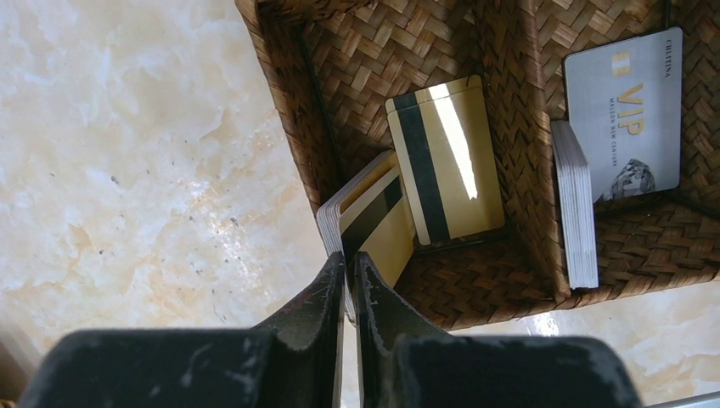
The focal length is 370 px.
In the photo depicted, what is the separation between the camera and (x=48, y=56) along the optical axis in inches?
8.56

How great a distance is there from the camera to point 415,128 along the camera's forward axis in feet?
0.69

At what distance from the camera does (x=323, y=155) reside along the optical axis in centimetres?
18.9

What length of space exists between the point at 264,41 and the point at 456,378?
14.1 centimetres

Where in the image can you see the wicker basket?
(281, 102)

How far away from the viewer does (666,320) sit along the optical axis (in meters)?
0.25

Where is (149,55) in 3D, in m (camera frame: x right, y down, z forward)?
(-0.124, -0.088, 0.213)

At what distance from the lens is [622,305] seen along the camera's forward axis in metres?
0.24

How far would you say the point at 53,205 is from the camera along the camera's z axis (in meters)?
0.25

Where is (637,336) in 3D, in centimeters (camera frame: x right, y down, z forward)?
(19.3, 9.0, 25.3)

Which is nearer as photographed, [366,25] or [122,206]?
[366,25]

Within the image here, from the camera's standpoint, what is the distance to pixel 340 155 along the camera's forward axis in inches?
8.59

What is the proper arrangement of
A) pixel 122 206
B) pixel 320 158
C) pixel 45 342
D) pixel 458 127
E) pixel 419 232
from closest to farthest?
pixel 320 158 → pixel 458 127 → pixel 419 232 → pixel 122 206 → pixel 45 342

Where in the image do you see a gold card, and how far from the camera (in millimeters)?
[379, 223], 180 millimeters

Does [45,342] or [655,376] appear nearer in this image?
[655,376]

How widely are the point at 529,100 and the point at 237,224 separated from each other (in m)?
0.19

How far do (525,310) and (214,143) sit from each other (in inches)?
7.76

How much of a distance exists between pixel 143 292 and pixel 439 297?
0.22m

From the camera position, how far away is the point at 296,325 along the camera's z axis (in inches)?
2.99
